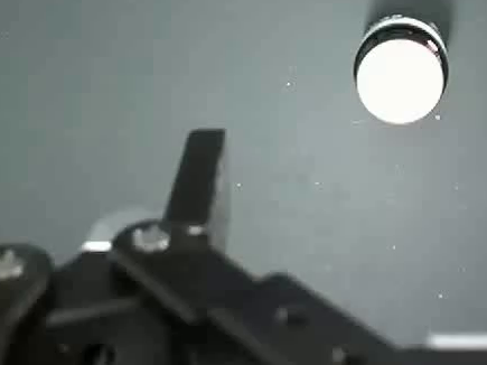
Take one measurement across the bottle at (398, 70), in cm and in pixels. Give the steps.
Physical size ≈ 6.0 cm
Edges: (355, 60), (447, 81)
Size in the image = √((447 - 355)² + (81 - 60)²) = 94 px
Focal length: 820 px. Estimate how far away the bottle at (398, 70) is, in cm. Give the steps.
Distance from the camera = focal length · physical size / size in the image = 820 · 6.0 / 94 = 52.3 cm
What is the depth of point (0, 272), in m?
0.104
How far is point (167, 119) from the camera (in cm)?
67.6
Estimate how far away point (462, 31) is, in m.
0.629
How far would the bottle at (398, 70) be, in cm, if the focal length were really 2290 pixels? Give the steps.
Distance from the camera = focal length · physical size / size in the image = 2290 · 6.0 / 94 = 146.2 cm
